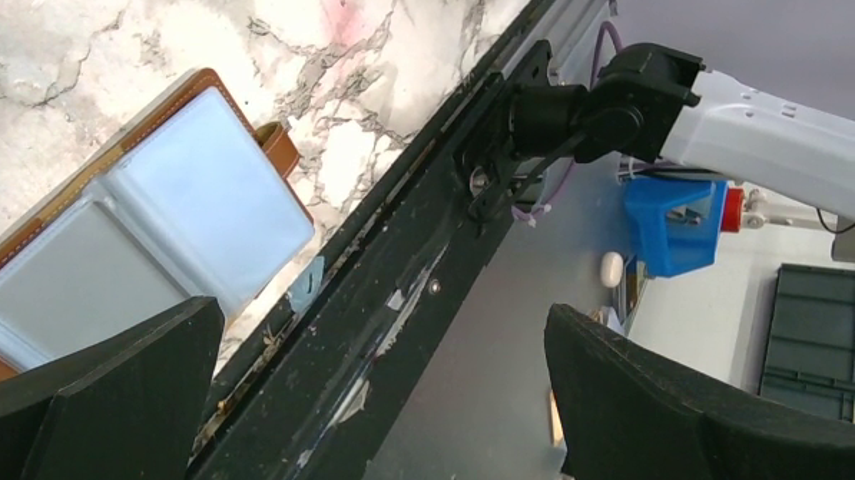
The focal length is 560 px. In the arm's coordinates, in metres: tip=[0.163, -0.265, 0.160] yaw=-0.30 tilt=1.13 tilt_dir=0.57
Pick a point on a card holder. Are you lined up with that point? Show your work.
Card holder: at (185, 211)
Spot straight below the gripper: (121, 272)
Gap right in the picture: about 0.029 m
Gap up in the picture: about 0.024 m
Picture right, in the arm's axes = (cos(yaw), sin(yaw)) = (cos(-0.30), sin(-0.30)) = (0.955, -0.296)
Picture up, in the arm's axes = (-sin(yaw), cos(yaw)) = (0.296, 0.955)
Move = gap right * picture right + gap up * picture up = 0.029 * (0.955, -0.296) + 0.024 * (0.296, 0.955) = (0.035, 0.014) m
Target = tip + move = (0.163, -0.265) + (0.035, 0.014) = (0.198, -0.251) m
Length of the move = sqrt(0.035^2 + 0.014^2) = 0.038 m
Lined up (within 0.02 m)? 0.038 >= 0.02, so no
